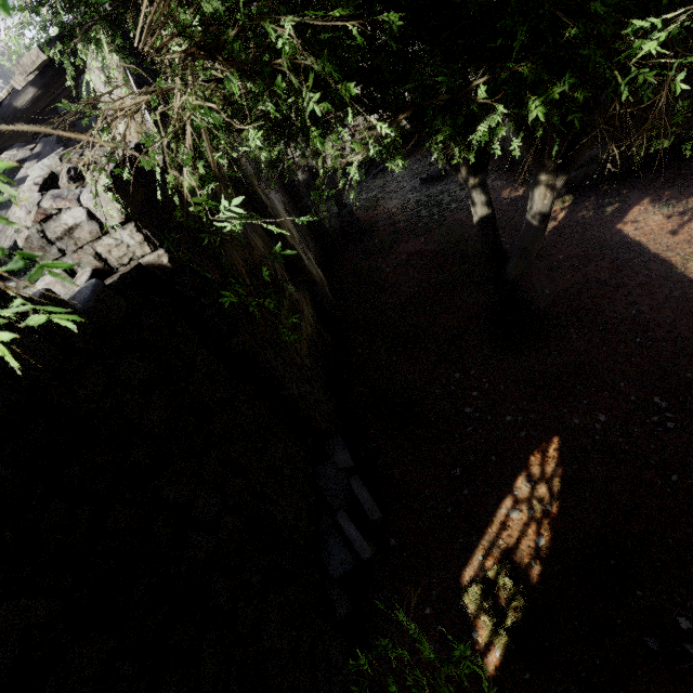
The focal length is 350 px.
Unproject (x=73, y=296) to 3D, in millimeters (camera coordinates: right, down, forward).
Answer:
(-2518, -464, 3191)

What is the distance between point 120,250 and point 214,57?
253cm

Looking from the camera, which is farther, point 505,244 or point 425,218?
point 425,218

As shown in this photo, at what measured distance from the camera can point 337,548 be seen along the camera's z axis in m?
5.51

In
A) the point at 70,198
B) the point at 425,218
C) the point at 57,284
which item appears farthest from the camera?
the point at 425,218

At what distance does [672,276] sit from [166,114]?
33.5 ft

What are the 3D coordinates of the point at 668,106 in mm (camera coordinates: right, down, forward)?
(8360, -6224, 8992)

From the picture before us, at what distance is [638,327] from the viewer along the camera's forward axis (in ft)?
22.6

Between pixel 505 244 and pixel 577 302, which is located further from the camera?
pixel 505 244

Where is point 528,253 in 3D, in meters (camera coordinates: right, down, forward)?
(3.36, -1.70, 6.38)

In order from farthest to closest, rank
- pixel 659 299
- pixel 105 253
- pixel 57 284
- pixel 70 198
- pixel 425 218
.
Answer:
pixel 425 218 > pixel 659 299 > pixel 57 284 > pixel 105 253 > pixel 70 198

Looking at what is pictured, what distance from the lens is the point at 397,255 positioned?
41.2 feet

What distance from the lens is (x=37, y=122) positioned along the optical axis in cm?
740

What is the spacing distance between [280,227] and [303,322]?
2518 millimetres

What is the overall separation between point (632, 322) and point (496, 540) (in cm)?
516

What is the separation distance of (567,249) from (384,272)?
5.42 m

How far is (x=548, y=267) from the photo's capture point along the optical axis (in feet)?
29.4

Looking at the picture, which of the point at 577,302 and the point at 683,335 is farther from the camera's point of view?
the point at 577,302

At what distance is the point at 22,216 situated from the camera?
371cm

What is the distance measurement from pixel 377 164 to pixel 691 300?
1615cm

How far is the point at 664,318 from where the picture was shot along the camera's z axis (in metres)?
6.77

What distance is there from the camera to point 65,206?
343 cm

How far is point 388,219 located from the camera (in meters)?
14.7
